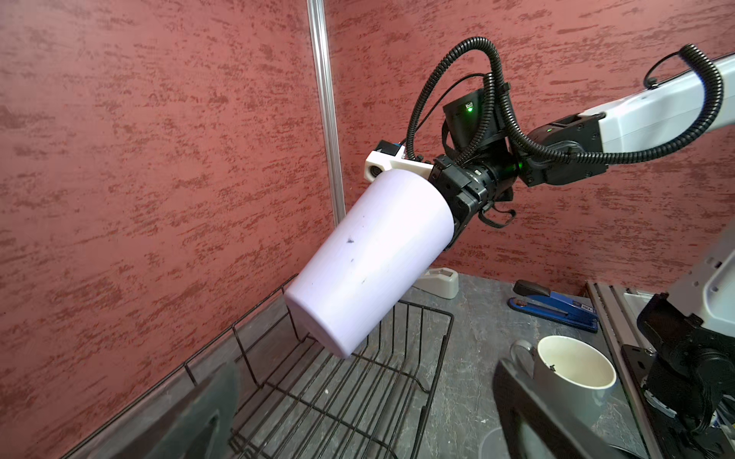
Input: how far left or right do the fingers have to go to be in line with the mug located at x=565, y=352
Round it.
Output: 29 cm to the right
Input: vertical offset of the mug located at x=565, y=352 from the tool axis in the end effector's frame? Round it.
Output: 24 cm down
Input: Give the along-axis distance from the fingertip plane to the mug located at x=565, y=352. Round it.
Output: 20 cm
